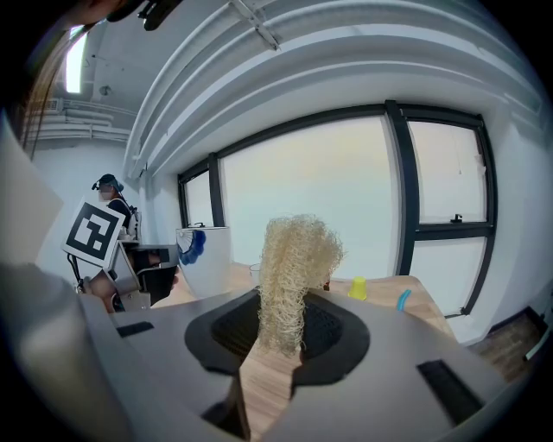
Which is nearer to us in this shot, the point at [312, 190] or the point at [307, 295]? Tell me briefly.
=> Going with the point at [307, 295].
Which is nearer to us in this shot, the point at [275, 104] or the point at [288, 131]? Tell me briefly.
=> Going with the point at [275, 104].
From where this photo was taken, how far away is the point at [325, 219], in inches? A rough figure will do. Tell me briefly.
=> Close to 37 inches.
From the camera, how far is the point at [319, 186], in inches? A rough figure will do. Tell me briefly.
=> Maybe 36 inches.
Checking: how far is the point at [376, 215] from my camera right now, in inches? A rough figure will do. Tell me briefly.
=> Looks like 30 inches.
Could you work out the distance between the point at [288, 131] and the point at [376, 215], in inches? A rough figure will do. Tell me briefly.
=> Close to 37 inches.
